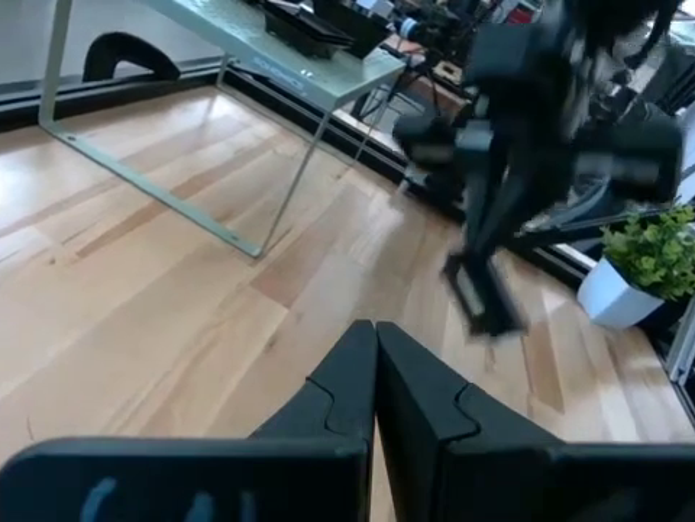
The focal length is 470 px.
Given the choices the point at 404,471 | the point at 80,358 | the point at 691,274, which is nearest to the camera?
the point at 404,471

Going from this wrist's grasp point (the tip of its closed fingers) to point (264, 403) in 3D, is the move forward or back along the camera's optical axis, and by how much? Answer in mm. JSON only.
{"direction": "forward", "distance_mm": 182}

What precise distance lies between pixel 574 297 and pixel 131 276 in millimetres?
595

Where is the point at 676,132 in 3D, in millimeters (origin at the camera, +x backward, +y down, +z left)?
(-261, -71, -182)

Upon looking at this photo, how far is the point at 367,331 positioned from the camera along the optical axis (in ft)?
0.33

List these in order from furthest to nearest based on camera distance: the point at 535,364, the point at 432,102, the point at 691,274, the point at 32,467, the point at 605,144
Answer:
the point at 432,102 > the point at 691,274 > the point at 535,364 > the point at 605,144 > the point at 32,467

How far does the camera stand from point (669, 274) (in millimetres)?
572

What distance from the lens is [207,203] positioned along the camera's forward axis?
0.43m

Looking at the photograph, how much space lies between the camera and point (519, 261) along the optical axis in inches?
26.91

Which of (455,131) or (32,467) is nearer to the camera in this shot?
(32,467)

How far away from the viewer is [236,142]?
1.834 feet

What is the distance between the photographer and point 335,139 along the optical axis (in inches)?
27.46

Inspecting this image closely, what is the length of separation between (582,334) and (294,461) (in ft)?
2.10

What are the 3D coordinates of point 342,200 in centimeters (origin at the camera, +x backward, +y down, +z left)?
(-56.9, -7.2, 0.7)

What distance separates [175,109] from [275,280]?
29.2 cm

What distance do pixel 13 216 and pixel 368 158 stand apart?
1.583 ft

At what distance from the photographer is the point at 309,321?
1.219ft

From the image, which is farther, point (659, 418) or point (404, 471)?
point (659, 418)

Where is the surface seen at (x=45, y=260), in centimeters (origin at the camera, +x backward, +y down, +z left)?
(-29.7, 0.0, 19.5)

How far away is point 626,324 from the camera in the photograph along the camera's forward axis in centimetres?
63.4

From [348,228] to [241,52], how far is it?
0.772ft

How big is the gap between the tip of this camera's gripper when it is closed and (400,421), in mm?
32

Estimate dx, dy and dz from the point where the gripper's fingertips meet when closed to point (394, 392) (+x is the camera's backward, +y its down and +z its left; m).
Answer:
(0.027, 0.003, 0.000)

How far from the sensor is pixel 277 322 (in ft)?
1.16

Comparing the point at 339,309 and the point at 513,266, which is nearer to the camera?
the point at 339,309

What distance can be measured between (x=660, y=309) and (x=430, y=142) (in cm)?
51.1

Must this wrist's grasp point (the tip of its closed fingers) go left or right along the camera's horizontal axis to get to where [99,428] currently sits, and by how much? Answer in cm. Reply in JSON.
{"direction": "left", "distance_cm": 13.4}
